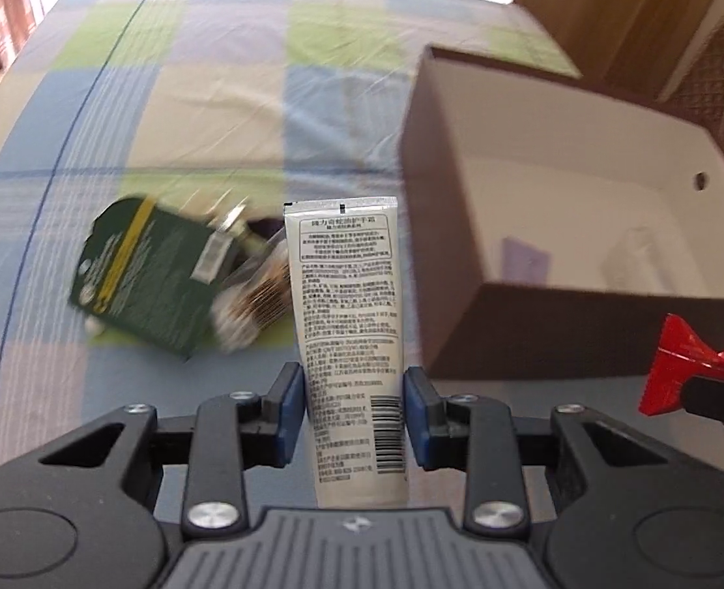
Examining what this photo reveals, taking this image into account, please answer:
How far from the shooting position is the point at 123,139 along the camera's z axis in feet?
1.316

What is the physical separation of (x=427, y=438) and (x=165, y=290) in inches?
9.25

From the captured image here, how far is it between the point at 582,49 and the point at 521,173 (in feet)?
1.992

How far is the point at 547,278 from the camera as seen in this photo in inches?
15.59

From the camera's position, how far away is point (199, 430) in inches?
3.44

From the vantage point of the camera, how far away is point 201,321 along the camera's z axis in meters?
0.288

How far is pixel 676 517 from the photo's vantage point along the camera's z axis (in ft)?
0.179

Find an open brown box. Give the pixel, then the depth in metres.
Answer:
[581, 337], 0.283 metres

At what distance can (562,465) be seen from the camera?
8.4cm

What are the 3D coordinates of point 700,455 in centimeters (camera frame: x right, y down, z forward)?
(28.8, 14.4, 32.5)

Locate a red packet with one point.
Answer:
(685,361)

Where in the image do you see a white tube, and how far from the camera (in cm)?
(349, 324), 13.7 cm

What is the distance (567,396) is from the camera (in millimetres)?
338

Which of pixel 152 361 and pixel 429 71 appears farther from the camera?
pixel 429 71

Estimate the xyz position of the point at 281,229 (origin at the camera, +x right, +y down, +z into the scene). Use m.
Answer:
(-0.052, -0.042, 0.310)

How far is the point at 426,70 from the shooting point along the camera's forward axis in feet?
1.139

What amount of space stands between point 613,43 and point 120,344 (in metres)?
1.039

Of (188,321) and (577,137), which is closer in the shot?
(188,321)

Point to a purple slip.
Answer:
(526, 260)

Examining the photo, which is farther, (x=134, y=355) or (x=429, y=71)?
(x=429, y=71)

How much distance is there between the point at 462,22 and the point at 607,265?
0.466 meters

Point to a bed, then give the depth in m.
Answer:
(210, 103), 0.446 m

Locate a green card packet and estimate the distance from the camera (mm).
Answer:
(144, 275), 290 mm
